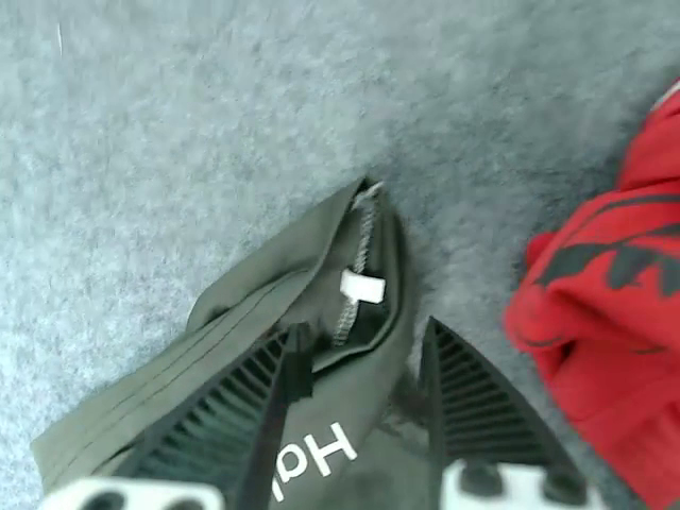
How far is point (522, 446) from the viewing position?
8.4 cm

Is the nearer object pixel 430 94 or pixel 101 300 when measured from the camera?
pixel 430 94

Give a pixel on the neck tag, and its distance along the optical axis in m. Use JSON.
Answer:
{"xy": [362, 288], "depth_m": 0.204}

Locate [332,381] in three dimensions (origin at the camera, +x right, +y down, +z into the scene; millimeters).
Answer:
(-3, 52, 199)

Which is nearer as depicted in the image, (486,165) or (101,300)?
(486,165)

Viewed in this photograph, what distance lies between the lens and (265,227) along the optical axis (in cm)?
25.3

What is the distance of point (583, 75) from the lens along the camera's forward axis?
0.761ft

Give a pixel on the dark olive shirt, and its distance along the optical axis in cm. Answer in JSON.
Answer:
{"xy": [228, 332], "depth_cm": 21.5}

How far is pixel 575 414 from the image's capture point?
211 millimetres

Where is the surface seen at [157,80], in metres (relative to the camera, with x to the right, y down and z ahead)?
(-0.098, -0.095, 0.261)

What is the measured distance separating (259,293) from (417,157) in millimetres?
105

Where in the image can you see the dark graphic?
(618, 264)

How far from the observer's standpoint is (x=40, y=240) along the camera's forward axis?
27.1 centimetres

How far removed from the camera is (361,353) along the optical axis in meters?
0.198

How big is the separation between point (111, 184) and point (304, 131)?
0.366 ft

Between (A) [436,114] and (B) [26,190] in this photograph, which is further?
(B) [26,190]

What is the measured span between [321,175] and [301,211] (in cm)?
2.1

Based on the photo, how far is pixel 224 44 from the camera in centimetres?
25.6

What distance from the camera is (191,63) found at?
0.259 m

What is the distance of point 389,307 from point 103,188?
0.577ft
